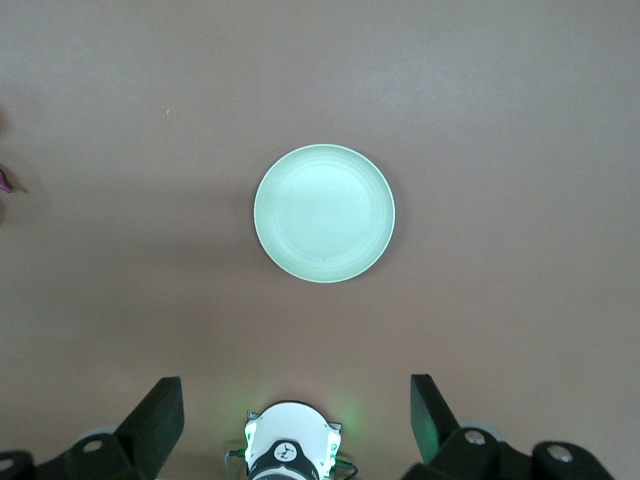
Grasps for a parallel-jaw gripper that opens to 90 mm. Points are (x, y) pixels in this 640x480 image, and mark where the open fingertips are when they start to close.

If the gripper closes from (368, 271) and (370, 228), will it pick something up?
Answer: No

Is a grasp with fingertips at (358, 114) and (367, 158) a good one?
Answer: No

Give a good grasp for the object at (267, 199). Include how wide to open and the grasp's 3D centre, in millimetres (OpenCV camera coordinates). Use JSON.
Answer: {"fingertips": [[352, 236], [386, 263]], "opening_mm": 75, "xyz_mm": [79, 14, 645]}

